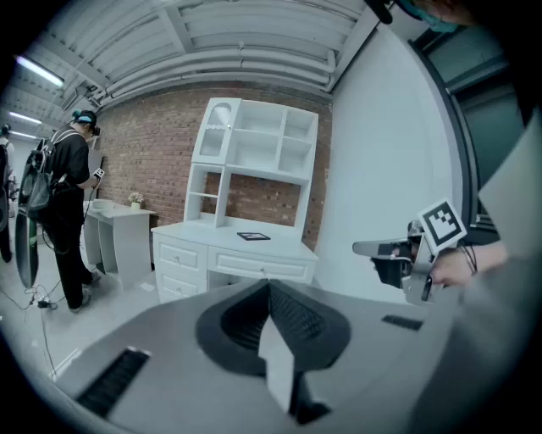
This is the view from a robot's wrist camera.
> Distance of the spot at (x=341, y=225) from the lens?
Roughly 39 inches.
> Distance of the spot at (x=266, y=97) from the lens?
Roughly 47 inches.
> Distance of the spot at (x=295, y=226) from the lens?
Roughly 48 inches.
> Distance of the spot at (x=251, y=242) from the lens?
Roughly 31 inches.
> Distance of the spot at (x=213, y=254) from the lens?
Roughly 25 inches.
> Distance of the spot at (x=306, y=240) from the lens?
Roughly 54 inches.
